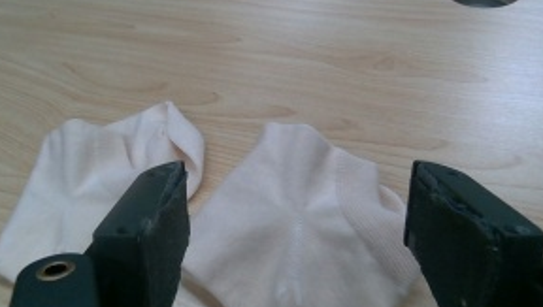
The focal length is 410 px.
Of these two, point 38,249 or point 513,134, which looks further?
point 513,134

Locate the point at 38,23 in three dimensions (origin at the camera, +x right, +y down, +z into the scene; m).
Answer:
(-0.210, -0.117, 0.369)

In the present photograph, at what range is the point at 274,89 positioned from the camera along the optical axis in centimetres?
25.6

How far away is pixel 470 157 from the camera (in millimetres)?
200

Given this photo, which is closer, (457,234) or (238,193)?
(457,234)

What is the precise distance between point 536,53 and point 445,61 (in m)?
0.052

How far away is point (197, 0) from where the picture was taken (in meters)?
0.356

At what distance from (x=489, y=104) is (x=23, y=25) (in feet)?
1.254

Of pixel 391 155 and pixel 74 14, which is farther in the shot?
pixel 74 14

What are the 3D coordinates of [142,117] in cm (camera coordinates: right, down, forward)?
(-7.6, -2.1, 24.2)

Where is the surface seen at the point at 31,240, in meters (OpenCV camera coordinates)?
(-0.113, 0.041, 0.188)

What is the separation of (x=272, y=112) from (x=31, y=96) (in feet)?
0.582

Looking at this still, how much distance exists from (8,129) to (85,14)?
150 millimetres

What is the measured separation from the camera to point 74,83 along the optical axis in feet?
0.957

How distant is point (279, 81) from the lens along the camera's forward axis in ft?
0.855

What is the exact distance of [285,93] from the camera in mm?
252

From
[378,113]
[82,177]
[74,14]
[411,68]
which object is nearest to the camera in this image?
[82,177]

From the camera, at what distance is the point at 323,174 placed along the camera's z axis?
184mm

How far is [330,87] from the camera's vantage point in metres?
0.250

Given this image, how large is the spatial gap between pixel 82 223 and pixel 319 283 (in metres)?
0.112

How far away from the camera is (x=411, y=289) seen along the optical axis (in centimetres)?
15.8

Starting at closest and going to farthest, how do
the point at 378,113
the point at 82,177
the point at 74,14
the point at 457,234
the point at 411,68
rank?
1. the point at 457,234
2. the point at 82,177
3. the point at 378,113
4. the point at 411,68
5. the point at 74,14

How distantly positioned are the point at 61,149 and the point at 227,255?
113 mm
